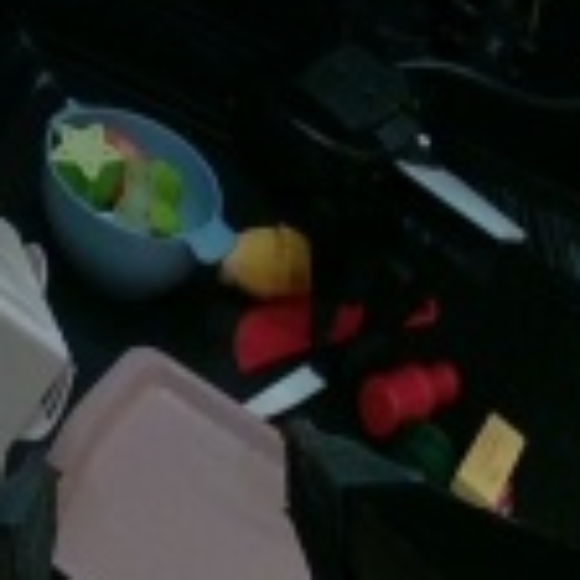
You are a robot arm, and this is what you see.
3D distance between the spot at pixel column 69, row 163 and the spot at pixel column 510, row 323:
0.350 meters
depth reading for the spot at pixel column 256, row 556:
0.387 meters
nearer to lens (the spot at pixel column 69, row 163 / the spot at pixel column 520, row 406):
The spot at pixel column 69, row 163
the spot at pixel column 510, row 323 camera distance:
0.640 meters
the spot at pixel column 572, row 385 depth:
0.618 meters
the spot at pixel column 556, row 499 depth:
0.523 meters
